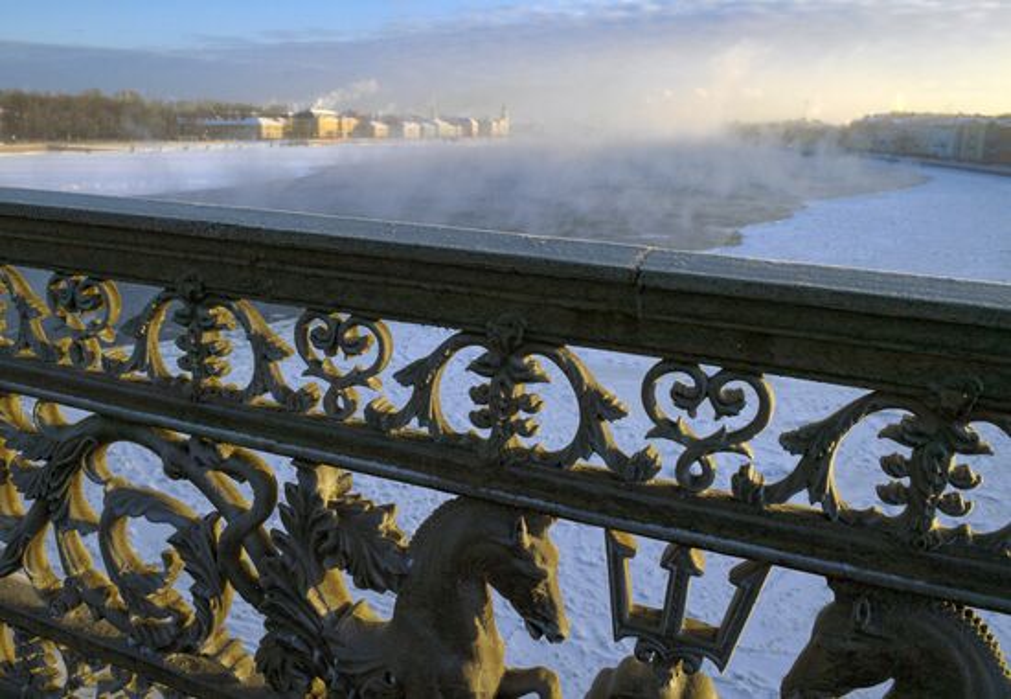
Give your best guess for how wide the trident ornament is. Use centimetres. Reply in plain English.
Width-wise, the trident ornament comes in at 16cm.
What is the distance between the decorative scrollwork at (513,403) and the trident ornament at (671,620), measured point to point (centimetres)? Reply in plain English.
In the real scene, the decorative scrollwork at (513,403) and the trident ornament at (671,620) are separated by 30cm, point to point.
